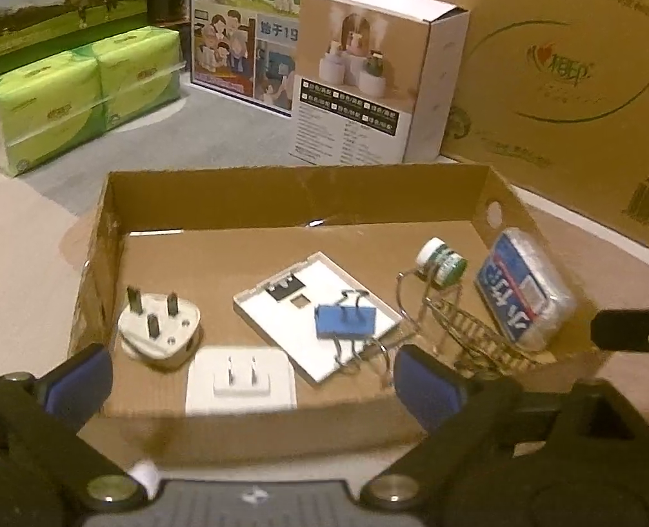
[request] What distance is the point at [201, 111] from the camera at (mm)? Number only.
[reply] 575
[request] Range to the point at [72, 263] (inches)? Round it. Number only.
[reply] 14
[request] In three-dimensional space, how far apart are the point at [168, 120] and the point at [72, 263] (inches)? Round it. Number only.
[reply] 10
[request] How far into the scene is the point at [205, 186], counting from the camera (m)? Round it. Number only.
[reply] 0.37
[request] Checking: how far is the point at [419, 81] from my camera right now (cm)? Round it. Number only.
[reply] 39
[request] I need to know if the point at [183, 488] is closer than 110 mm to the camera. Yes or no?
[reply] Yes.
